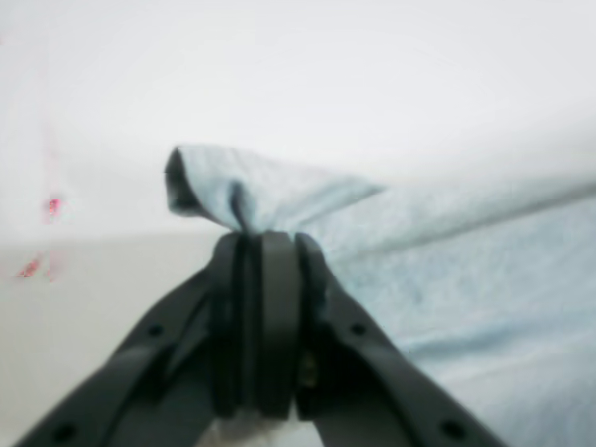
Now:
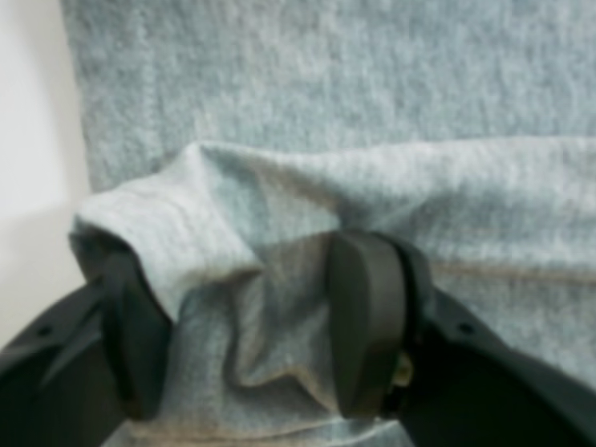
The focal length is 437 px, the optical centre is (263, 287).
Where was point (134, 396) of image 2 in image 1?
on the gripper
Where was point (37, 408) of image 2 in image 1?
on the gripper
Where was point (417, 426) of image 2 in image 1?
on the gripper
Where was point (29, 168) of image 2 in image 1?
out of view
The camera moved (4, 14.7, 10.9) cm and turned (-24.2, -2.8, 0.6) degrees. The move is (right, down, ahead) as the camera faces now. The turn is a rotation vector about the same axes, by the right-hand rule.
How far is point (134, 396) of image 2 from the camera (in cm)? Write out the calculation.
Same point in image 1: it moves with the camera, so can't triangulate
Estimated depth ≈ 9.6 cm
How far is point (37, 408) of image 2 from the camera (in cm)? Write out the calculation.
Same point in image 1: it moves with the camera, so can't triangulate
Estimated depth ≈ 7.3 cm
